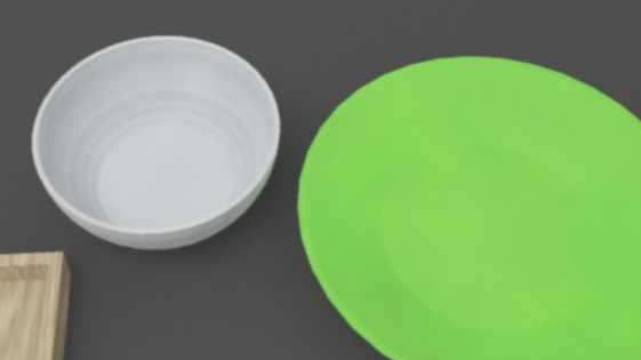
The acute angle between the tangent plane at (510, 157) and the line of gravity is 89 degrees.
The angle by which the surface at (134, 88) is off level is 61 degrees.
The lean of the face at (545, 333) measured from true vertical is 63 degrees.
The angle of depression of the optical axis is 56 degrees.
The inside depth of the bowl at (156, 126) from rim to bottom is 38 millimetres.
